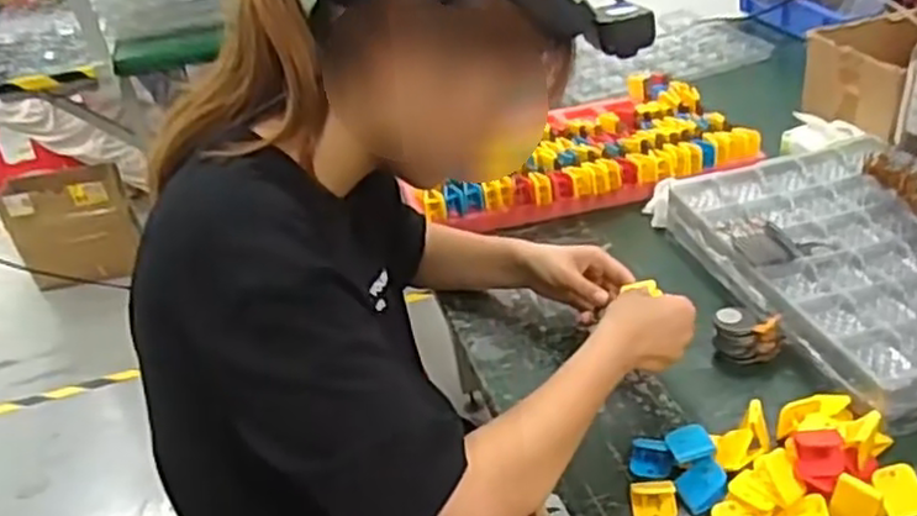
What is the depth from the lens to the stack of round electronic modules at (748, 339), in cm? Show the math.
Edge pixels: (713, 336), (783, 336)
Real size parallel to the image plane: about 7.0 cm
Size in pixels = 783 - 713 = 70 px
Focal length: about 830 px
Distance from the camera = focal length * real size / size in pixels = 830 * 7.0 / 70 = 83.0 cm
